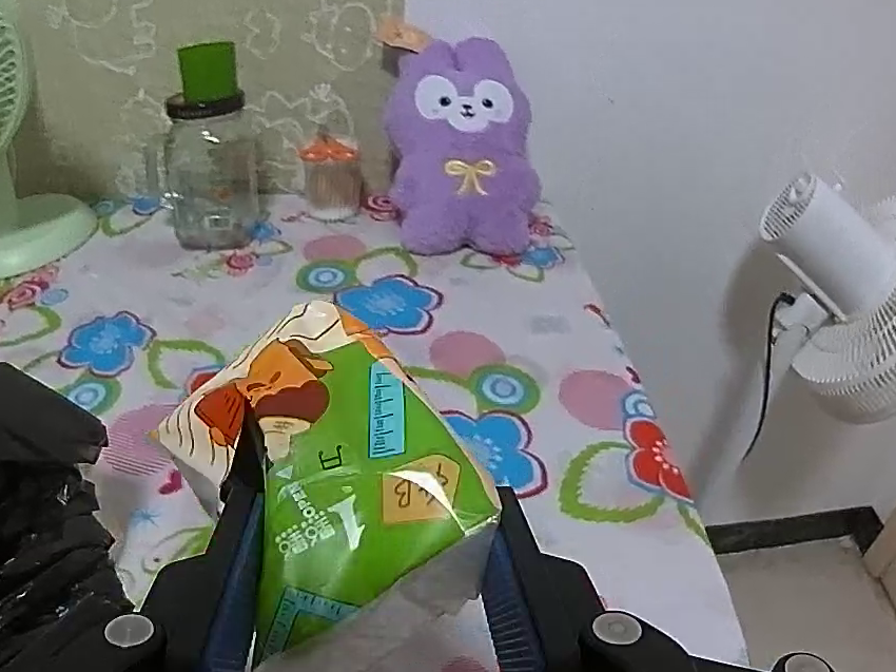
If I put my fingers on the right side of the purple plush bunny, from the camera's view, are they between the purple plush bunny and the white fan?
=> yes
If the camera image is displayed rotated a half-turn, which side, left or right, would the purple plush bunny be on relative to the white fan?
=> right
